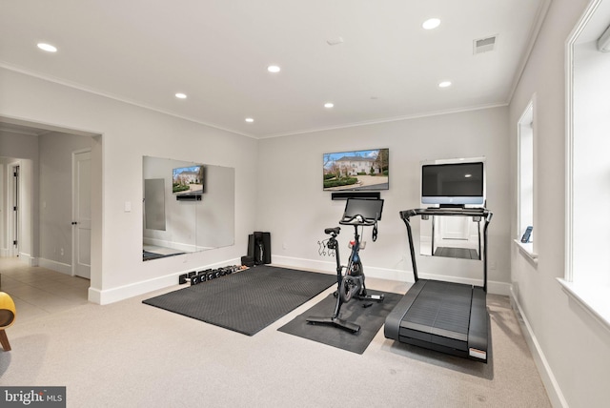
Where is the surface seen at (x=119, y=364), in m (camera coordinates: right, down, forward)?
(-1.49, 1.29, 2.41)

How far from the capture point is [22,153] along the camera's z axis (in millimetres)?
5633

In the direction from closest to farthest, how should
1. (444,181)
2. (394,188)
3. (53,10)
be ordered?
1. (53,10)
2. (444,181)
3. (394,188)

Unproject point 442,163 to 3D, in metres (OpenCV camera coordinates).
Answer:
(1.97, -0.58, 4.28)

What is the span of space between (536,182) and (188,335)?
3411mm

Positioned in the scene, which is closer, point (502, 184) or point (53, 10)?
point (53, 10)

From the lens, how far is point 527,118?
313cm

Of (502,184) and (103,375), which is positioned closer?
(103,375)

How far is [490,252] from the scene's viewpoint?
4316 millimetres

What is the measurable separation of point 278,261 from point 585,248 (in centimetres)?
503

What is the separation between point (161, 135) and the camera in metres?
4.52

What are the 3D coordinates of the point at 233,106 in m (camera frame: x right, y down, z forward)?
(-1.03, -1.41, 4.34)

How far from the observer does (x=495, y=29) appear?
2.42m

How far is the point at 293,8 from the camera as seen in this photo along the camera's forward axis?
2141 mm

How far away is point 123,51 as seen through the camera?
2770 millimetres

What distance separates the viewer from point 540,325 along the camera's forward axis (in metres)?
2.36

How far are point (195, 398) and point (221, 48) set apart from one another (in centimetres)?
279

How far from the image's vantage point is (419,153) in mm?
4762

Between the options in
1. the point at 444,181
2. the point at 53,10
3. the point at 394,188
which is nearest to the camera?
the point at 53,10

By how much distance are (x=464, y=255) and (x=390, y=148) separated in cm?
201

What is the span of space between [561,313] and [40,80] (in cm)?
507

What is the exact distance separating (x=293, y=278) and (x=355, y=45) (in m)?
3.57

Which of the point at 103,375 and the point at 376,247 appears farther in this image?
the point at 376,247
